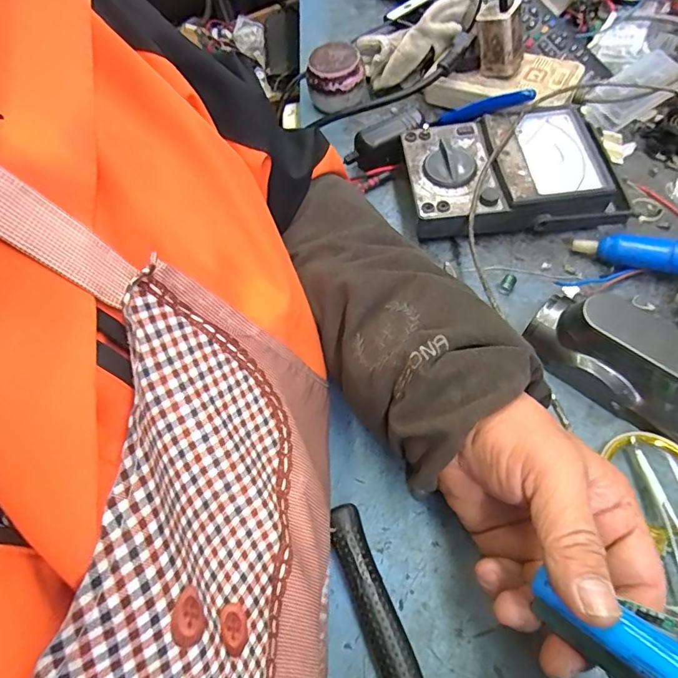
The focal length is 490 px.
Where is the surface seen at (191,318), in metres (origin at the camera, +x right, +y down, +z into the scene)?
(-0.062, -0.008, 0.205)

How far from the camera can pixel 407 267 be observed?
0.307 m

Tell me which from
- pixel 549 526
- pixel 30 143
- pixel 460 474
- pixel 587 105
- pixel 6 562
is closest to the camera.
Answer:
pixel 6 562

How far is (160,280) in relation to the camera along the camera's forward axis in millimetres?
196

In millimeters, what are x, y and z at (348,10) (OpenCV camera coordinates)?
(13, -453, 677)

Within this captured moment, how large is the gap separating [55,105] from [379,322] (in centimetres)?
18.9

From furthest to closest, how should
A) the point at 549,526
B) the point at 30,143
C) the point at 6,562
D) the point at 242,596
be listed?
the point at 549,526, the point at 242,596, the point at 30,143, the point at 6,562

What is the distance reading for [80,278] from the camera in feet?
0.549

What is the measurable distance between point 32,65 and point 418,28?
466mm

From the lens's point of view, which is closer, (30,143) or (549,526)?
(30,143)

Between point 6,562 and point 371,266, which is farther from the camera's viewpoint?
point 371,266

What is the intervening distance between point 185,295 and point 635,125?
0.518 meters

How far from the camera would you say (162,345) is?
19.0 cm

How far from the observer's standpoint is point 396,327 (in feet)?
0.938

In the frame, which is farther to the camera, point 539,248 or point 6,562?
point 539,248

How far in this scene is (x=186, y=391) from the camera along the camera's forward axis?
0.195m

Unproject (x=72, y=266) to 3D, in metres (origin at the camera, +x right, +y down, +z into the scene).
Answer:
(-0.090, -0.025, 0.166)

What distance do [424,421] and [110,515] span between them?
0.168 metres

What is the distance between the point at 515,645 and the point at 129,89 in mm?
358

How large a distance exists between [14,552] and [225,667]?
0.078 m

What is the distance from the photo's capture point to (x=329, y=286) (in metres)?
0.315

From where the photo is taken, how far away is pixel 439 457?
0.263 m

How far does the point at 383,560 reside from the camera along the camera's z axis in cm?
31.9
